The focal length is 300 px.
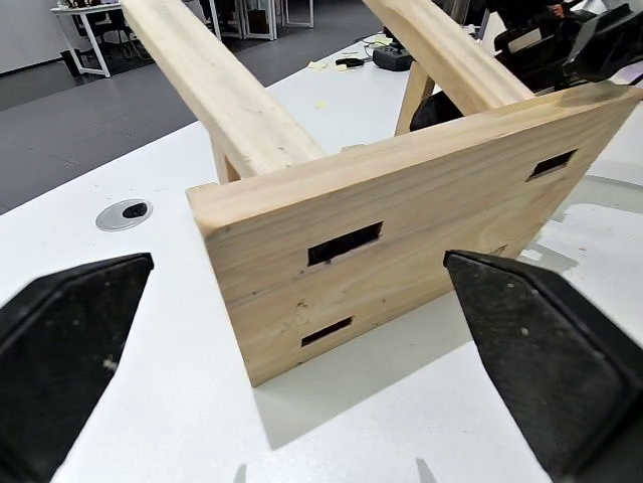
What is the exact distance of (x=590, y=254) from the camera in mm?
276

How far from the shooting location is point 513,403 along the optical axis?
68mm

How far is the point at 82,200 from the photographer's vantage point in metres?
0.354

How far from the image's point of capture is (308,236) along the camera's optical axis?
0.111 m

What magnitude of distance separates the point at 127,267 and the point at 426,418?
0.597ft

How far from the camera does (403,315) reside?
0.766 ft

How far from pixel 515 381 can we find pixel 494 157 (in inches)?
3.93

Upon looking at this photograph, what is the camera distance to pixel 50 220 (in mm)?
327

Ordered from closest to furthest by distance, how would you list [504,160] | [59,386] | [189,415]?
[59,386], [504,160], [189,415]

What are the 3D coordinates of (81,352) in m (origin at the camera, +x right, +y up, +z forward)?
(-0.053, -0.023, 0.069)

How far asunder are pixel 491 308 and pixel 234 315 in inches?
3.74

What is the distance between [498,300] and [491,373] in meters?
0.019

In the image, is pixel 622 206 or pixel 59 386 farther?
pixel 622 206

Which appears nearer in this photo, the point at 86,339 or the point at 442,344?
the point at 86,339

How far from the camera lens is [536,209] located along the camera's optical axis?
0.207 meters

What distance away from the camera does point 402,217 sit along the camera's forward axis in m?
0.131

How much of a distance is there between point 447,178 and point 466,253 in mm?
48

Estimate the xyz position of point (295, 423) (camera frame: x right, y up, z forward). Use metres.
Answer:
(-0.013, -0.103, 0.182)

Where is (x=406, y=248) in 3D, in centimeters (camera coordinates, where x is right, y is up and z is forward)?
(4.5, 0.2, 15.4)

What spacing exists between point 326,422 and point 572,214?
1.068ft

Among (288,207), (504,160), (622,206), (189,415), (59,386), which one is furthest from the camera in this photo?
(622,206)

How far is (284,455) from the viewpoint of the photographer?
0.171 m

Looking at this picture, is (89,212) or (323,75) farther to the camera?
(323,75)
